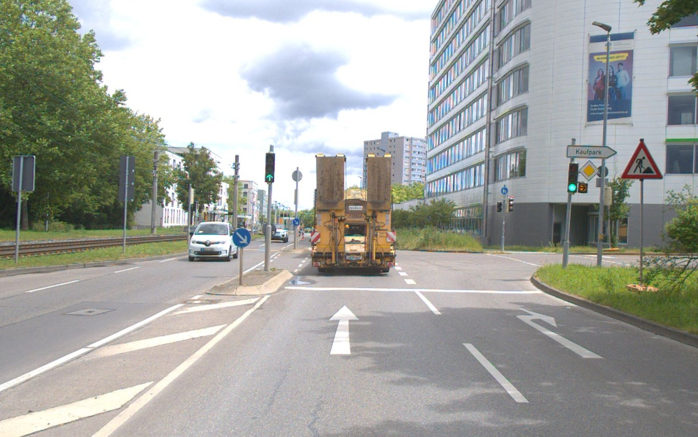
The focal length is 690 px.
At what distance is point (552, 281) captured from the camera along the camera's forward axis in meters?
17.3

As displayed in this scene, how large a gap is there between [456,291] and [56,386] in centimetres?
1116

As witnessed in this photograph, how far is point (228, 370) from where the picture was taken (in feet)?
23.9

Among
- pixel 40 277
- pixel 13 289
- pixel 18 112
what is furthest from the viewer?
pixel 18 112

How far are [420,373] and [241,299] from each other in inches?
296

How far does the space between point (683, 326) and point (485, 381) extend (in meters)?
4.63

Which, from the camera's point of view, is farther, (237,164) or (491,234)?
(237,164)

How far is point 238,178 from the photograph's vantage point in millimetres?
72901

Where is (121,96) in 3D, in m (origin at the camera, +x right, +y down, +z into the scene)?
(-17.69, -9.02, 54.65)

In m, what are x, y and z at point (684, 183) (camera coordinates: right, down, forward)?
(23.53, -2.36, 47.92)

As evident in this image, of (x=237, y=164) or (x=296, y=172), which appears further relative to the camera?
(x=237, y=164)

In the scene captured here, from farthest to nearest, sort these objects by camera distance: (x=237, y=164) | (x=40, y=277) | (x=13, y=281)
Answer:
(x=237, y=164)
(x=40, y=277)
(x=13, y=281)

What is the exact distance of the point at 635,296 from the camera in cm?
1250

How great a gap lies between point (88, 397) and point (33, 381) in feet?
2.98

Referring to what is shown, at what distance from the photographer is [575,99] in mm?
51885

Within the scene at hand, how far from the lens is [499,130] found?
204 ft

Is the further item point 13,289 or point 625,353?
point 13,289

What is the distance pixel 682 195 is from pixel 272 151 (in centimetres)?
3119

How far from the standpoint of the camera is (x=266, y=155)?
19.7 meters

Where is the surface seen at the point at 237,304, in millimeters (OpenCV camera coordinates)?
(-2125, 1556, 13306)

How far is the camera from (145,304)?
13.1 m

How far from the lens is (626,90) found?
49276 millimetres

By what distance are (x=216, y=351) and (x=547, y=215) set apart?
48147 millimetres
